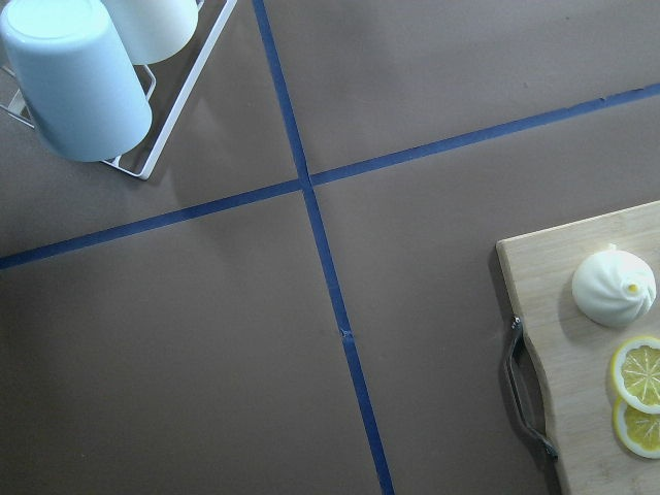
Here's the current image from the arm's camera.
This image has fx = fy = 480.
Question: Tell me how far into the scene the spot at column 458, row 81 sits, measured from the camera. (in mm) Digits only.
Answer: 417

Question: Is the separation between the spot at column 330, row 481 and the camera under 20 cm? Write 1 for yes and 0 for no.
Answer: 0

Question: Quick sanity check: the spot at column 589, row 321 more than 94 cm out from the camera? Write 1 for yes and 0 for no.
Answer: 0

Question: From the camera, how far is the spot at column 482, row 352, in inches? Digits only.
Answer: 15.7

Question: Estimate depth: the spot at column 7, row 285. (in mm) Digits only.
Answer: 410

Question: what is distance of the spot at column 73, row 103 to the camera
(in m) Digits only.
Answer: 0.290

